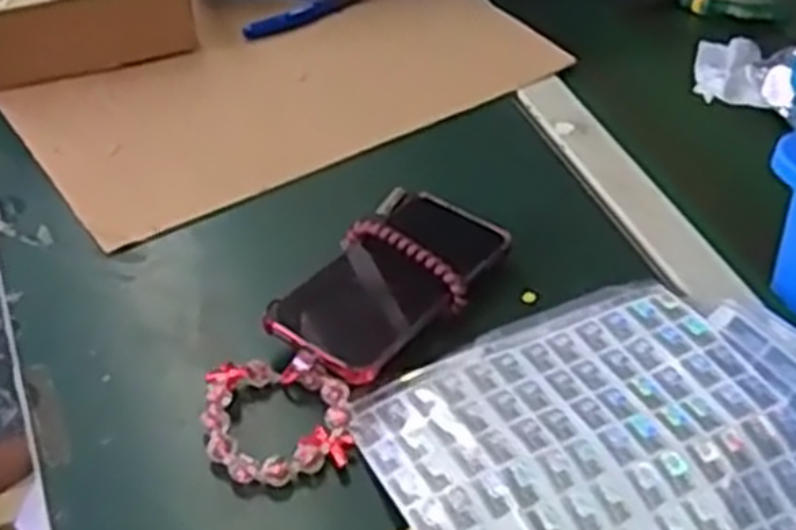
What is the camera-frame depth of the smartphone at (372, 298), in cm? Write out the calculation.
Opposite edges: (310, 357), (465, 211)
True size parallel to the image plane ≈ 13.1 cm
Size in the image = √((465 − 310)² + (357 − 211)²) = 213 px
Focal length ≈ 1080 px
Depth = focal length × true size / size in the image = 1080 × 13.1 / 213 = 66.4 cm
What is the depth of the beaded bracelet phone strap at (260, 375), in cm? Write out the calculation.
Opposite edges: (201, 421), (349, 421)
True size parallel to the image plane ≈ 8.4 cm
Size in the image = 349 − 201 = 148 px
Depth = focal length × true size / size in the image = 1080 × 8.4 / 148 = 61.3 cm
